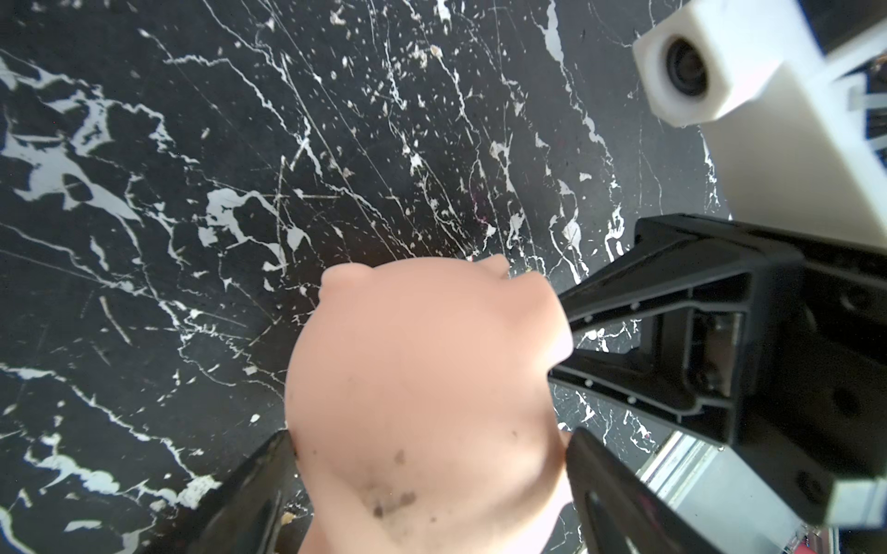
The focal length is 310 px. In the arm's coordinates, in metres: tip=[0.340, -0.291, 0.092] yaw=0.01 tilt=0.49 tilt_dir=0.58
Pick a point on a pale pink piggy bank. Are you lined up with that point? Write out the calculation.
Pale pink piggy bank: at (423, 374)
Where the gripper would land: (433, 446)
Offset right in the picture ≈ -0.005 m
Offset up in the picture ≈ 0.027 m
Picture right, in the arm's axes = (cos(yaw), sin(yaw)) = (cos(0.01), sin(0.01)) = (1.000, 0.010)
Picture up, in the arm's axes = (-sin(yaw), cos(yaw)) = (-0.010, 1.000)
Move = offset right × picture right + offset up × picture up = -0.005 × (1.000, 0.010) + 0.027 × (-0.010, 1.000) = (-0.005, 0.027) m
Target = tip + move = (0.340, -0.291) + (-0.005, 0.027) = (0.335, -0.264) m
Length of the move = √((-0.005)² + 0.027²) = 0.027 m
Lined up (within 0.02 m)? 0.027 ≥ 0.02, so no
